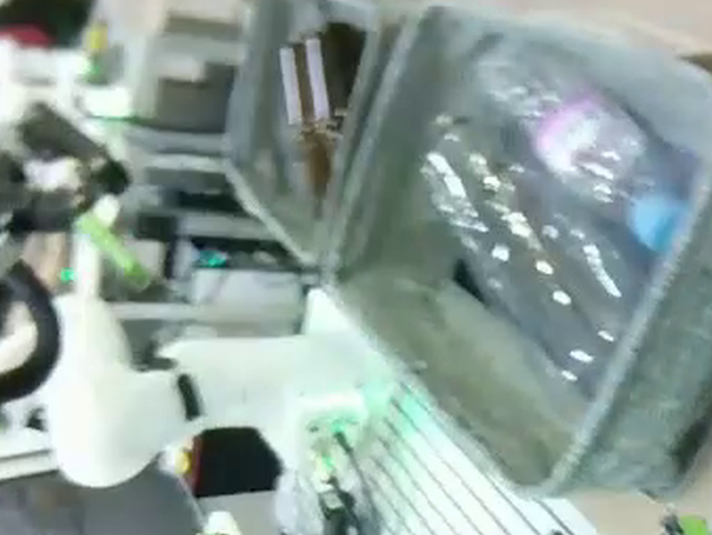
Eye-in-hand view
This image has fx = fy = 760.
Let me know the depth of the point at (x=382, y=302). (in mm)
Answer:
About 541mm from the camera.
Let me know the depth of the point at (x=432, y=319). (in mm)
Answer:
About 544mm from the camera.
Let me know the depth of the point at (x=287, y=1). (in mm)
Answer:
About 808mm from the camera.
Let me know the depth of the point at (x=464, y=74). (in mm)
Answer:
About 545mm from the camera.
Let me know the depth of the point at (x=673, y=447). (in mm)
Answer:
About 355mm from the camera.
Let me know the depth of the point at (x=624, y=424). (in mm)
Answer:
About 331mm from the camera.
